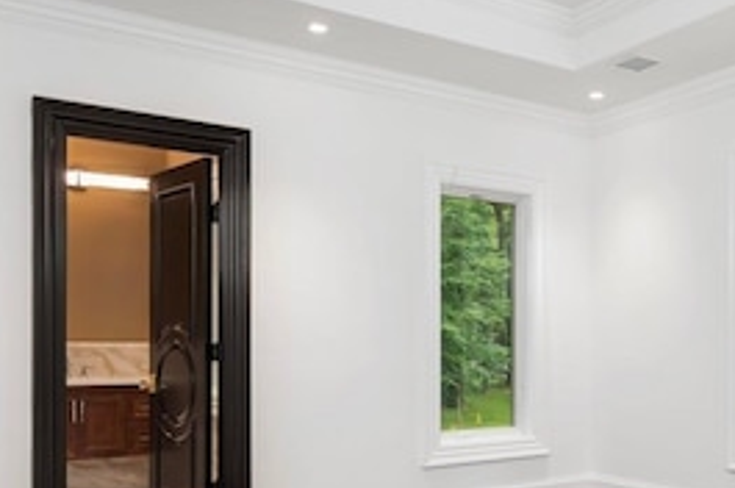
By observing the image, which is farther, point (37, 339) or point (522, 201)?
point (522, 201)

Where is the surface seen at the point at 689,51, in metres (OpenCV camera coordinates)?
(1.93, -1.17, 5.19)

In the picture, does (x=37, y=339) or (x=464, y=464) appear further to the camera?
(x=464, y=464)

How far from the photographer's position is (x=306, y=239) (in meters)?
5.62

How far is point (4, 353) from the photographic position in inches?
190

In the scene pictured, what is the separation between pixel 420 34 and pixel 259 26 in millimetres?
876

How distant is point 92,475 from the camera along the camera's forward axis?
799 centimetres

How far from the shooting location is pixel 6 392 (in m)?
4.78

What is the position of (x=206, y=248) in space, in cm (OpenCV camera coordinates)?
(-89, 5, 547)

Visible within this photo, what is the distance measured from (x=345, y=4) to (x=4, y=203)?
6.52 feet

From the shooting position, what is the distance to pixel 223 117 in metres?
5.49

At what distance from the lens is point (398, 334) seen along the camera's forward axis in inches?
230

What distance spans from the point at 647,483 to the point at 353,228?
2.70 meters

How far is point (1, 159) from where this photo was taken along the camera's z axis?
4.93 m

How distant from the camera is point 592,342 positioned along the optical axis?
657cm

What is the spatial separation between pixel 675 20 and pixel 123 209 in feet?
21.2

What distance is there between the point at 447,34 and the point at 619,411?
293 centimetres

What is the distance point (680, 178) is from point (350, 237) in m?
2.28

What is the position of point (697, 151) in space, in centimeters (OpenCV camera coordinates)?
(223, -64, 576)

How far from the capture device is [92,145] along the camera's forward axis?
28.1 ft

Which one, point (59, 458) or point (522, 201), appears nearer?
point (59, 458)
